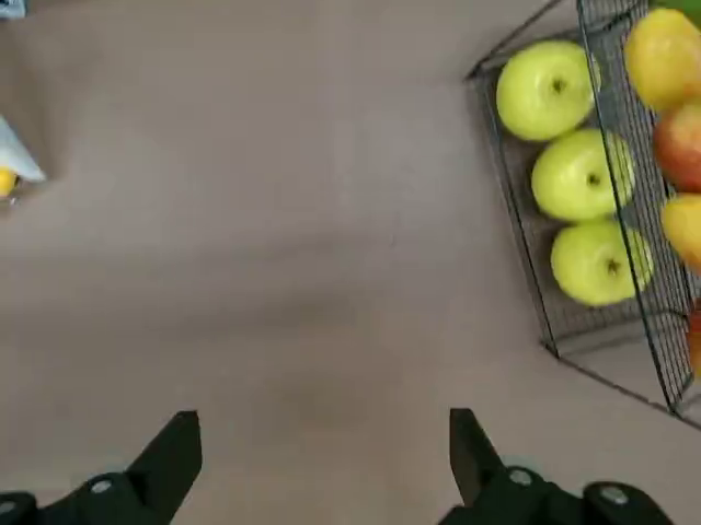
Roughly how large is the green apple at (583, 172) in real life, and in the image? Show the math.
Real size ≈ 10.6 cm
Opposite edges: (583, 129), (583, 220)
Size in the image = 220 - 129 = 91 px
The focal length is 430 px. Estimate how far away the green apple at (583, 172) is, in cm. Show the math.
Depth = focal length * real size / size in the image = 430 * 10.6 / 91 = 50.1 cm
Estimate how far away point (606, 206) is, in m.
0.491
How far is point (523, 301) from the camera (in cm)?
61.1
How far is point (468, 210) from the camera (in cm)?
59.8
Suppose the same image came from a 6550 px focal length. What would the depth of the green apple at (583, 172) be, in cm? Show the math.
Depth = focal length * real size / size in the image = 6550 * 10.6 / 91 = 763.0 cm
